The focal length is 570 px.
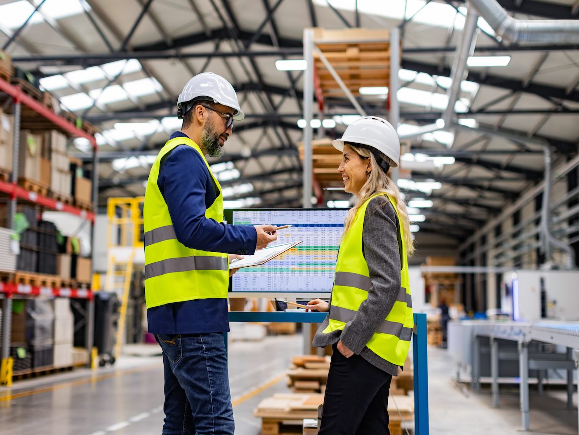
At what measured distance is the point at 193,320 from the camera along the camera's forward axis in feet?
7.44

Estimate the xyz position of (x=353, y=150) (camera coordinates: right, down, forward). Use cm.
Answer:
(29, -30, 254)

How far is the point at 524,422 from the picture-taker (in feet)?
18.3

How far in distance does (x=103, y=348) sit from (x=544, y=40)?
963cm

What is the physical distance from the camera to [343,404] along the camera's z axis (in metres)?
2.26

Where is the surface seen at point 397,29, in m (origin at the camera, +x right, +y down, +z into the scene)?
(1.32, -2.29, 6.94)

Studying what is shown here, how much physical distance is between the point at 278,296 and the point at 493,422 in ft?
12.0

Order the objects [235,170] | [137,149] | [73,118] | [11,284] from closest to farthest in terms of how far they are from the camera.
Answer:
1. [11,284]
2. [73,118]
3. [137,149]
4. [235,170]

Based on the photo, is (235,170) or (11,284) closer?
(11,284)

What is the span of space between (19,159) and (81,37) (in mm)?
6941

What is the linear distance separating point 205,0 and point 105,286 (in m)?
8.14

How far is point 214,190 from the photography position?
248 cm

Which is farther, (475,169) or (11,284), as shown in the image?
(475,169)

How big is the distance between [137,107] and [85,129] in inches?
337

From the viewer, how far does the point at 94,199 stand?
35.9 feet

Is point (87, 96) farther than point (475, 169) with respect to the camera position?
No

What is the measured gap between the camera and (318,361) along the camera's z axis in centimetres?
674

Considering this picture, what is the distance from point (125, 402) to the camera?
265 inches

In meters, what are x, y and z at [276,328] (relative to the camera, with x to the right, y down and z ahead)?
(-0.65, 5.37, 27.47)

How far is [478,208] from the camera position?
31.5 meters

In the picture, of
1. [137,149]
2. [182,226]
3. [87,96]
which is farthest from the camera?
[137,149]

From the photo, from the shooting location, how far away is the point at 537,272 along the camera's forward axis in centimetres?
1449

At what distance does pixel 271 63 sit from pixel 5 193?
34.1 ft
